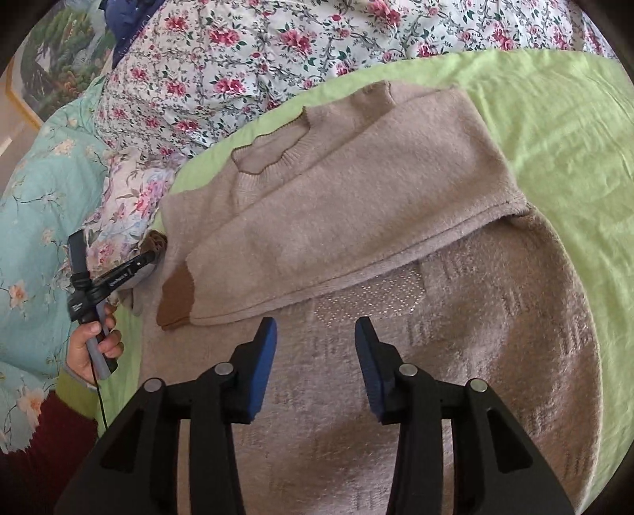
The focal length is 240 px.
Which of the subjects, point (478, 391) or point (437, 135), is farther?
point (437, 135)

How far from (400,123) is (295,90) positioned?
0.818 feet

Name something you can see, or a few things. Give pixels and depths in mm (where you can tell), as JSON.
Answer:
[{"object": "small beige knit sweater", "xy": [356, 221], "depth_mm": 201}, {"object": "teal floral blanket", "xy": [35, 221]}, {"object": "rose-print quilt", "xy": [246, 67], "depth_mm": 304}, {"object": "brown ribbed cuff", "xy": [176, 293], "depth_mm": 281}, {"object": "light green sheet", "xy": [555, 131]}]

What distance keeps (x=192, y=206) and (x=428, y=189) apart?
339 mm

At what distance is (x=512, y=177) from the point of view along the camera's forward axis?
0.131 m

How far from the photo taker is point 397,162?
0.197 metres

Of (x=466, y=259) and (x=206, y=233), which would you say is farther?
(x=206, y=233)

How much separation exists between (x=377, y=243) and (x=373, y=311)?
5.3 centimetres

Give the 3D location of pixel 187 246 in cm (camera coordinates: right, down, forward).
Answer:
(-18.7, -2.2, 32.5)

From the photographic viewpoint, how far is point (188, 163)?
467 millimetres

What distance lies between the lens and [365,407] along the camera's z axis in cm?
12.6

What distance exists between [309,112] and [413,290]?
0.252 metres

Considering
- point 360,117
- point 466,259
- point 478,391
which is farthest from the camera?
point 360,117

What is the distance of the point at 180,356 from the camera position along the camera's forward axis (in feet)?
0.761

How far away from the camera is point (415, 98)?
0.196 metres

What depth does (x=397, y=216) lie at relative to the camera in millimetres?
183

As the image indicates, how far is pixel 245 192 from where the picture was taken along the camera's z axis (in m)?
0.291

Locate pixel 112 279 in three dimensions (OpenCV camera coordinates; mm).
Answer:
(-271, 24, 244)
